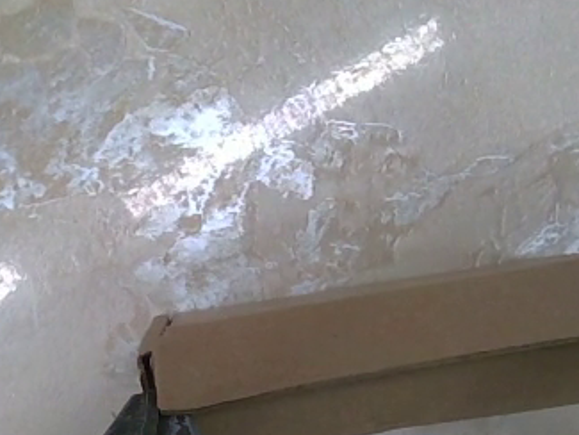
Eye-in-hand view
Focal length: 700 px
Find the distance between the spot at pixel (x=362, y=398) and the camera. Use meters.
0.150
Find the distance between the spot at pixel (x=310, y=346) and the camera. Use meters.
0.140
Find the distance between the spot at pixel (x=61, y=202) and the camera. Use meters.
0.226
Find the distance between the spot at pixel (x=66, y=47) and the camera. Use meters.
0.230
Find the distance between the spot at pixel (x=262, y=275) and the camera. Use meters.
0.233
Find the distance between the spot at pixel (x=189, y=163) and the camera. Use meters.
0.233
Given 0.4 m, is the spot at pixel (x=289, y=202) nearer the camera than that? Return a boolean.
true
